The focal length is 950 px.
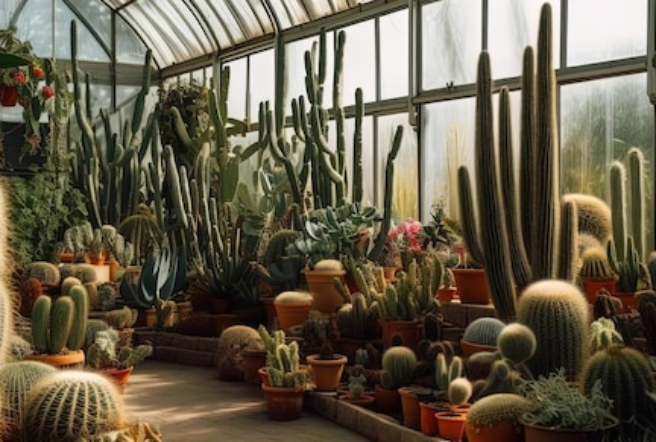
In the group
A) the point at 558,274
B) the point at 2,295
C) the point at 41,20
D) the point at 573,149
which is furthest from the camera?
the point at 41,20

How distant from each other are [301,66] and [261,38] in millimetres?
1320

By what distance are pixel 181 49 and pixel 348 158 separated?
6723 mm

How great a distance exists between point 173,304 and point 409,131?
322 centimetres

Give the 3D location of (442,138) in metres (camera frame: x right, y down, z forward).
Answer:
(1.15, -0.82, 9.61)

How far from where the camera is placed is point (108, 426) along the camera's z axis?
151 inches

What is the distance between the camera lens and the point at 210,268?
8.73 metres

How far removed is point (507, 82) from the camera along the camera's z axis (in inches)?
343

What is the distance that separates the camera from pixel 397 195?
1037 centimetres

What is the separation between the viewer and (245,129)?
12878 millimetres

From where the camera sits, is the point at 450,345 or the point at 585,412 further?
the point at 450,345

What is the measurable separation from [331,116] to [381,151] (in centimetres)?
80

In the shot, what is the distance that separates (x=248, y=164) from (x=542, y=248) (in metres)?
9.00

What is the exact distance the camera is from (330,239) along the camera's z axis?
7.80 m

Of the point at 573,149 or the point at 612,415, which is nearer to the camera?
the point at 612,415

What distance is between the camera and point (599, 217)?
6.61 m

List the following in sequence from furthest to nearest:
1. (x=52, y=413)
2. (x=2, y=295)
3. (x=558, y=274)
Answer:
1. (x=558, y=274)
2. (x=52, y=413)
3. (x=2, y=295)

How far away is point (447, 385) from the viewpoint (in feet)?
16.8

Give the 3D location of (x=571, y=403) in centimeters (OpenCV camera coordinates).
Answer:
(100, 75, 389)

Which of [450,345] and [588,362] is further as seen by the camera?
[450,345]

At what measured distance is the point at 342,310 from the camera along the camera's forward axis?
6.76 meters

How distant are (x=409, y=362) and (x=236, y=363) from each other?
211 centimetres

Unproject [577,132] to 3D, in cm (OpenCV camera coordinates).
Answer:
(208, -73, 797)
